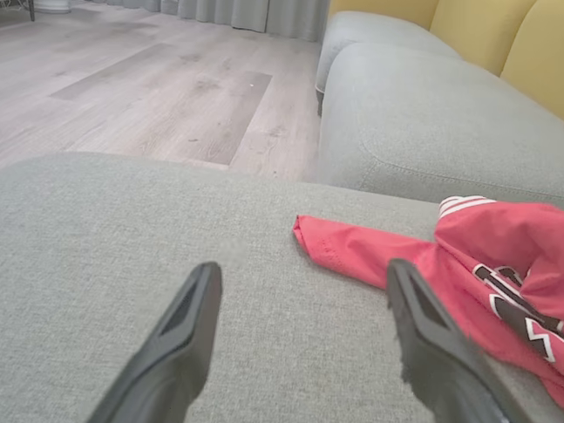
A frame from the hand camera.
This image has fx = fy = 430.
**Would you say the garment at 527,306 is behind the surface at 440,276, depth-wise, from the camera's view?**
no

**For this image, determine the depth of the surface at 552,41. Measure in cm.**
124.6 centimeters

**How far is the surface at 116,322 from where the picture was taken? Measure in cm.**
24.4 centimeters

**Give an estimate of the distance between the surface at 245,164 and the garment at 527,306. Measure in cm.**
115.8 centimeters

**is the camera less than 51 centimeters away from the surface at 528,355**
yes

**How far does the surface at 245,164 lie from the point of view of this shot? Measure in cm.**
134.8 centimeters

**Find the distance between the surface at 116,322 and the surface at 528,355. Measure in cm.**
23.7 centimeters

